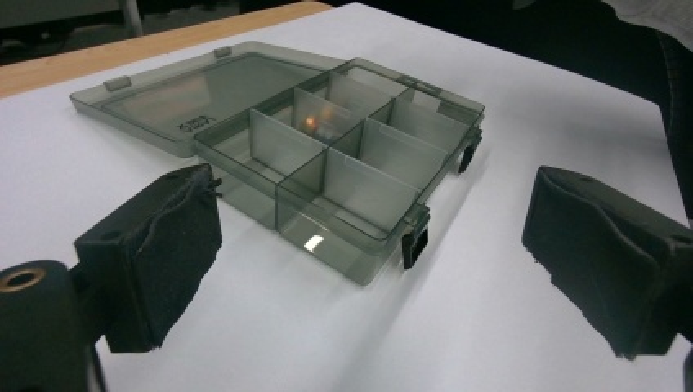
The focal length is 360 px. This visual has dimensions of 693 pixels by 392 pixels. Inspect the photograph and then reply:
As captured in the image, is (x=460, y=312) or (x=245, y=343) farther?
(x=460, y=312)

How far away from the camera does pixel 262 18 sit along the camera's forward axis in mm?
546

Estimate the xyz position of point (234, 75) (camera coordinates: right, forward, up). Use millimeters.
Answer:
(-115, 363, 124)

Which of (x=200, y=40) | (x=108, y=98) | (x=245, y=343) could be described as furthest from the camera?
(x=200, y=40)

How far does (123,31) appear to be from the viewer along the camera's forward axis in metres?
1.863

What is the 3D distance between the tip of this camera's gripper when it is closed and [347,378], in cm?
9.5

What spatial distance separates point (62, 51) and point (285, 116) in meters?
1.984

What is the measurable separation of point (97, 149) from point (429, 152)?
0.232 metres

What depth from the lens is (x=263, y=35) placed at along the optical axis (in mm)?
464

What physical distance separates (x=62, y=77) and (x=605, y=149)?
55.6cm

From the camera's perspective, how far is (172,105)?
304 millimetres

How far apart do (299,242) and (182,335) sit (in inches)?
3.00

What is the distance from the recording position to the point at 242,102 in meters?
0.327

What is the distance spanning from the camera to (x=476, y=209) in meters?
0.265

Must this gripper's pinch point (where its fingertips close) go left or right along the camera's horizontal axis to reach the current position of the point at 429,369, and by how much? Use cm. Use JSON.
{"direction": "right", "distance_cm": 3.0}

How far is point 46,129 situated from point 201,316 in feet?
0.657

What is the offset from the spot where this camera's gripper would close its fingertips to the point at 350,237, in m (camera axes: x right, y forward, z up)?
(-0.008, 0.060, -0.018)

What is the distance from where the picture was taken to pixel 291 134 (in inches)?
9.13

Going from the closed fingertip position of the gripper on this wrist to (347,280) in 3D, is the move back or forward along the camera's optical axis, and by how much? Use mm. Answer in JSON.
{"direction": "forward", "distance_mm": 88}

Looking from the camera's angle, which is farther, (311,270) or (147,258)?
(311,270)

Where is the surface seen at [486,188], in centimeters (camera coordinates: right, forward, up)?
(11.3, 28.7, 0.6)

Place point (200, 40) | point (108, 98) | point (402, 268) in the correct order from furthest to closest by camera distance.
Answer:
1. point (200, 40)
2. point (108, 98)
3. point (402, 268)

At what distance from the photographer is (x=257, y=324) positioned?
173 millimetres

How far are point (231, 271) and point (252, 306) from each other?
0.081 feet

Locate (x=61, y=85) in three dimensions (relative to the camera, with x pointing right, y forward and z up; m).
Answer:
(-0.243, 0.300, 0.094)

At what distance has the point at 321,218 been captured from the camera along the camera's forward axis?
17.7 centimetres

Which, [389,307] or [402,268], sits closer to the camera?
[389,307]
